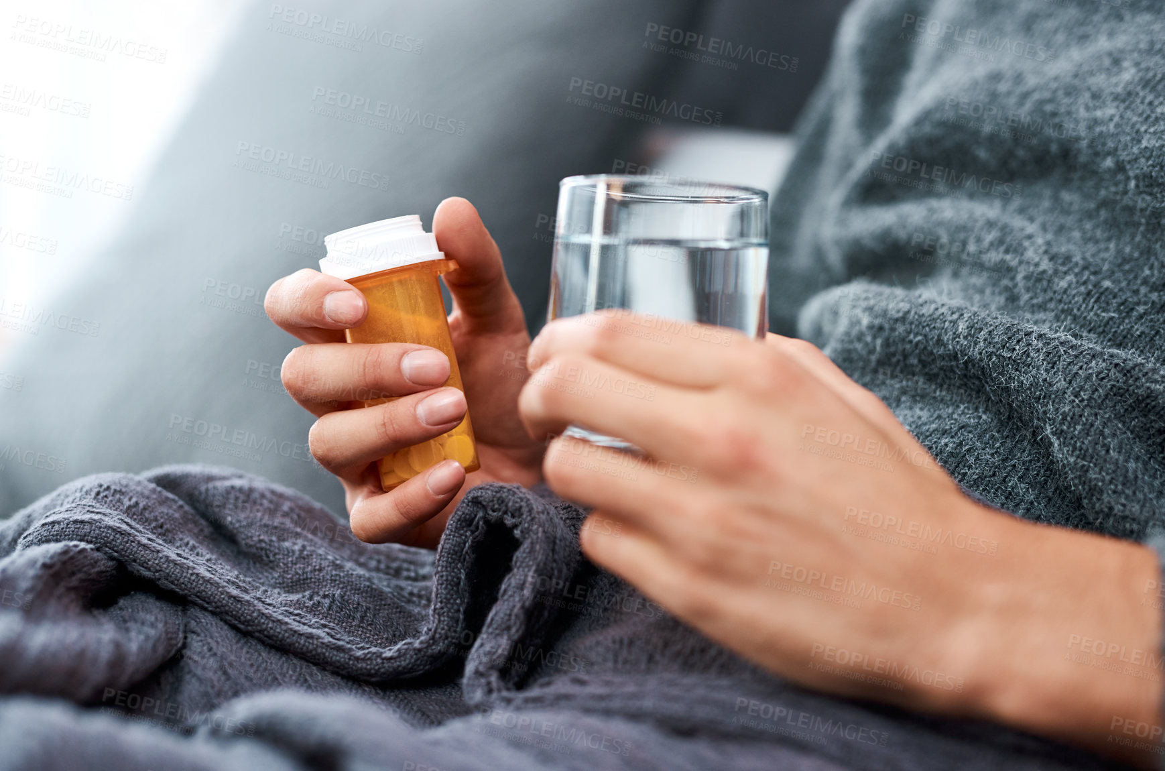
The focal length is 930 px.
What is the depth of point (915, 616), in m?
0.240
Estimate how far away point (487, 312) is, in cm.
42.3
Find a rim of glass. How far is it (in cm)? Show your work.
Location: (670, 181)
Edge pixels: (560, 181), (768, 197)
Apparent size = √((768 − 560)² + (197 − 181)²) = 209 px
Physical size ≈ 6.1 cm
Depth = focal length × physical size / apparent size = 930 × 6.1 / 209 = 27.1 cm
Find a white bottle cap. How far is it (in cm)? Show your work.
Location: (379, 247)
Edge pixels: (320, 261), (435, 238)
Apparent size = √((435 − 320)² + (261 − 238)²) = 117 px
Physical size ≈ 4.0 cm
Depth = focal length × physical size / apparent size = 930 × 4.0 / 117 = 31.8 cm
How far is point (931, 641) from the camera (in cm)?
23.9
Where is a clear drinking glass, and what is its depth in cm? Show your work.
Location: (659, 255)
Edge pixels: (555, 255), (767, 255)
Apparent size = 767 − 555 = 212 px
Physical size ≈ 6.1 cm
Depth = focal length × physical size / apparent size = 930 × 6.1 / 212 = 26.8 cm
